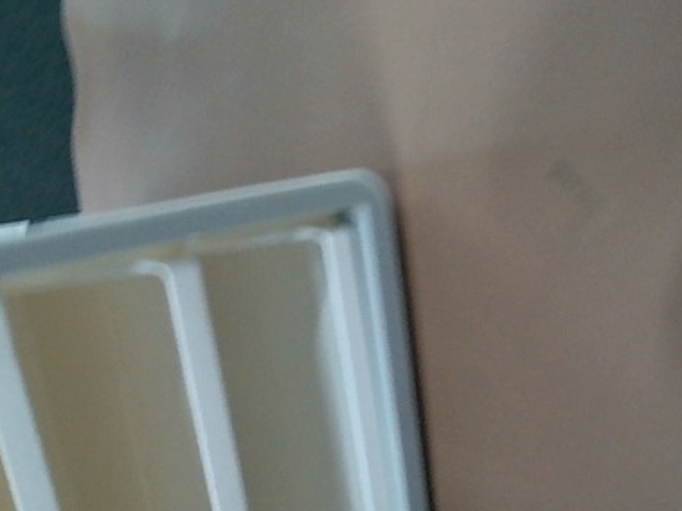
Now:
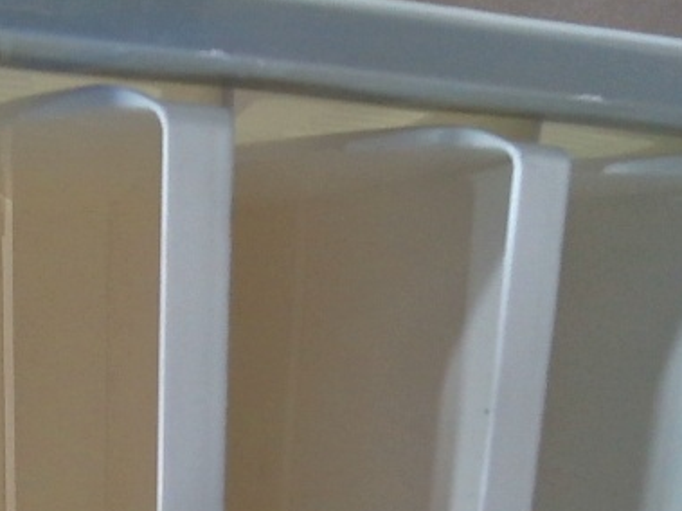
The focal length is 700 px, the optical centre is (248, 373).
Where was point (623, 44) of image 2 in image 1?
[202, 206]
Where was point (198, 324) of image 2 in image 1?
[15, 417]
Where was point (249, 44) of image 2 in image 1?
out of view
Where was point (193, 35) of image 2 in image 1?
out of view
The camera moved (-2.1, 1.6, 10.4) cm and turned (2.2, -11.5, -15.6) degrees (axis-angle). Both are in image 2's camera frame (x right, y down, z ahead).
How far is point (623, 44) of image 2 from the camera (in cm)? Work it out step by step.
In image 1: (202, 206)
Lens distortion: small
Corrected for the turn = (202, 206) rotated by (-2.2, 11.5, 15.6) degrees = (385, 245)
Shift in x = 385 − 623 = -238 px
Pixels from centre = 385 − 248 = 137 px
Depth = (focal length × move right − pixels from centre × move ahead) / shift = (700 × (-2.1) − 137 × 10.4) / (-238) = (-1470 − 1424.8) / (-238) = -2894.8 / (-238) = 12.2 cm
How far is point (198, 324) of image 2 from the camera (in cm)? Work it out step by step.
In image 1: (15, 417)
Lens distortion: small
Corrected for the turn = (15, 417) rotated by (-2.2, 11.5, 15.6) degrees = (155, 398)
Shift in y = 398 − 324 = 74 px
Pixels from centre = 398 − 373 = 25 px
Depth = (focal length × move down − pixels from centre × move ahead) / shift = (700 × 1.6 − 25 × 10.4) / 74 = (1120 − 260) / 74 = 860 / 74 = 11.6 cm
